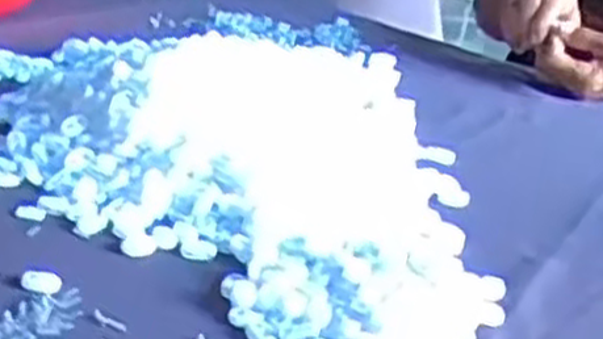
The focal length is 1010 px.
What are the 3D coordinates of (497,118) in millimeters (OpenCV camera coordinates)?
(178, -46, 933)

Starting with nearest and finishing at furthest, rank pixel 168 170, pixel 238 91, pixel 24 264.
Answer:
pixel 24 264, pixel 168 170, pixel 238 91

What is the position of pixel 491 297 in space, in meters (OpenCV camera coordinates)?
(0.115, 0.078, 0.616)

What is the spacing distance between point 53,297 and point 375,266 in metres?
0.19

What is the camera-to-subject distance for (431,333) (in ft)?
1.83

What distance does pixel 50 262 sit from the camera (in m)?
0.61

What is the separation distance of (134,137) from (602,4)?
60.3 centimetres

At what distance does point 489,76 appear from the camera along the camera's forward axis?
104.6 centimetres

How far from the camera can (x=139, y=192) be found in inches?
27.09

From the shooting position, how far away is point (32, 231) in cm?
65.6

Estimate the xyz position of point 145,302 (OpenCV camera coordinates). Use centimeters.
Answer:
(-9.2, 7.8, 58.5)

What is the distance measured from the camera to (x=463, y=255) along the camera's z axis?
0.66m

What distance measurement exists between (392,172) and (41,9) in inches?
22.11

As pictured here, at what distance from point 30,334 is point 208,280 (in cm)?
12.1

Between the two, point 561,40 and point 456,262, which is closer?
point 456,262

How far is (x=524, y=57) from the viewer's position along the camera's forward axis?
1060 mm

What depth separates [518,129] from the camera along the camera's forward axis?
911 millimetres

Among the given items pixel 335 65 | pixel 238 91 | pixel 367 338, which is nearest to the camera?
pixel 367 338

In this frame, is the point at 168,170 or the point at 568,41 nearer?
the point at 168,170

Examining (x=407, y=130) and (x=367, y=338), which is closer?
(x=367, y=338)

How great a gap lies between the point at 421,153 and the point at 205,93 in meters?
0.18

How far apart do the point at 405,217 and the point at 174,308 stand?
0.19m

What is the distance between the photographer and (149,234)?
659 millimetres
